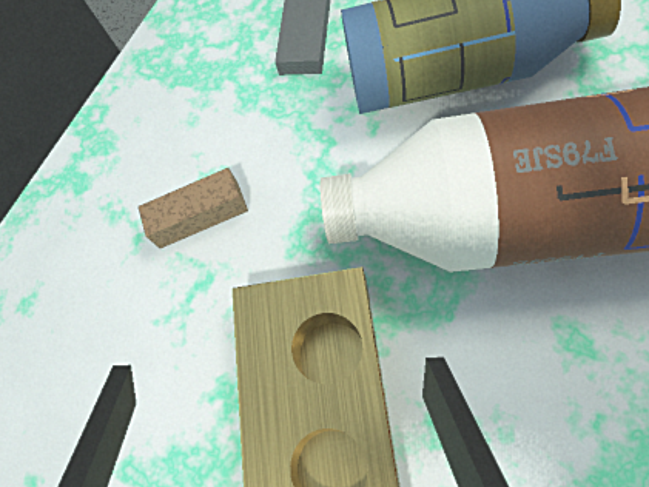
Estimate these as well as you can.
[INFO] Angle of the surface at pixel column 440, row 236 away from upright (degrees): 27
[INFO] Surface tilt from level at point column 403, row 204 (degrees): 42
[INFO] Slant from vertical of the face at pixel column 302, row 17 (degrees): 90
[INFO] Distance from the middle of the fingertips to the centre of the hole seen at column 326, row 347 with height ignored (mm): 30
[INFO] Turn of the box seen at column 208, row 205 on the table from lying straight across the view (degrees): 21
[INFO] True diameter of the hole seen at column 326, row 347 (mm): 30
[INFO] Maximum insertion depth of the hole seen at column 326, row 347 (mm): 19
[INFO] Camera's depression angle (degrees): 67
